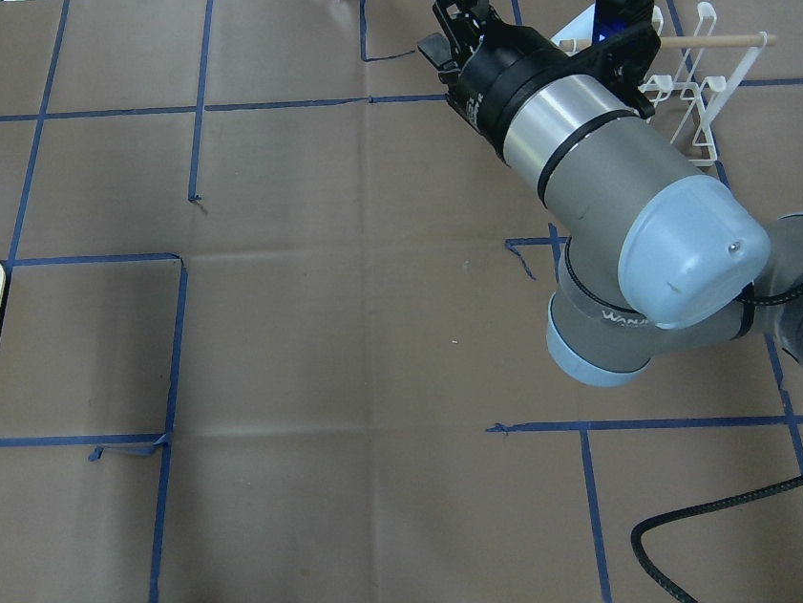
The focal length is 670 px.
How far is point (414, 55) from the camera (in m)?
1.010
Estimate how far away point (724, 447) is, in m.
0.760
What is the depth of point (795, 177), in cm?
89.5
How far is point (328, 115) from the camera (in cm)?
97.8
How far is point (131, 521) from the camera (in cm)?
76.1
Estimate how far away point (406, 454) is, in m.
0.773
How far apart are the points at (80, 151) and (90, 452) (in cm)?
43.8
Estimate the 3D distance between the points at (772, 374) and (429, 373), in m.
0.408
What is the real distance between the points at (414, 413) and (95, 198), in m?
0.533
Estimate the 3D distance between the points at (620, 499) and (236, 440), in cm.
44.2
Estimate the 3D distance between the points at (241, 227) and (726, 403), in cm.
63.7
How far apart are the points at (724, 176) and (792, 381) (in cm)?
28.2
